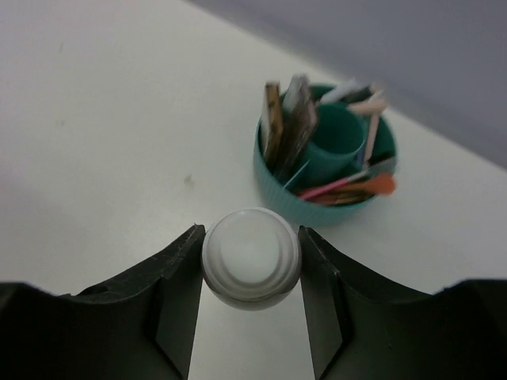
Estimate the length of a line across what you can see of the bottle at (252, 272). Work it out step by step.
Physical size: about 4.1 cm
Edge pixels: (247, 209), (256, 308)
Size in pixels = sqrt((256 - 247)^2 + (308 - 209)^2) = 99 px
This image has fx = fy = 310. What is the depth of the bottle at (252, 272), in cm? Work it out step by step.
Distance = focal length * physical size / size in pixels = 310 * 4.1 / 99 = 12.8 cm
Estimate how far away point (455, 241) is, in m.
0.39
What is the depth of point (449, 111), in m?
0.45
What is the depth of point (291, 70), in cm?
47.6
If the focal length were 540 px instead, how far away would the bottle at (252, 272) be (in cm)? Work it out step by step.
Distance = focal length * physical size / size in pixels = 540 * 4.1 / 99 = 22.4 cm
